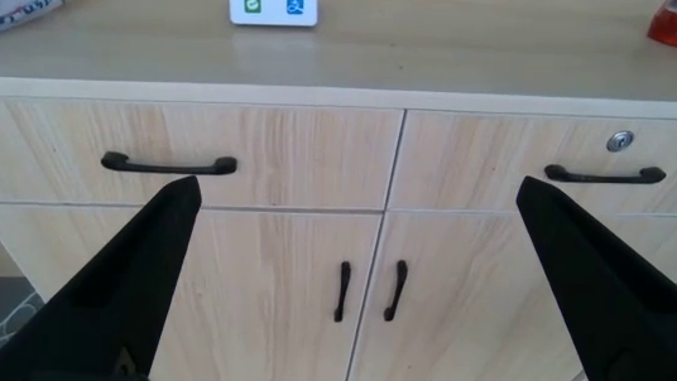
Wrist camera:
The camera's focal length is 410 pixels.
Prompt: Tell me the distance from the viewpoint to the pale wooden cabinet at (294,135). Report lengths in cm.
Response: 41 centimeters

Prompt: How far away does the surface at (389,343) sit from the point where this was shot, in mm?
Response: 682 millimeters

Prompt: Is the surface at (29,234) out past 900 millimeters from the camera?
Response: nope

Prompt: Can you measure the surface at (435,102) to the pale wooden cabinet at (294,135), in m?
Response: 0.14 meters

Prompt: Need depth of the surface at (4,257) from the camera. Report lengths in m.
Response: 1.24 meters

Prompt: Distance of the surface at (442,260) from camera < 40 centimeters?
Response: nope

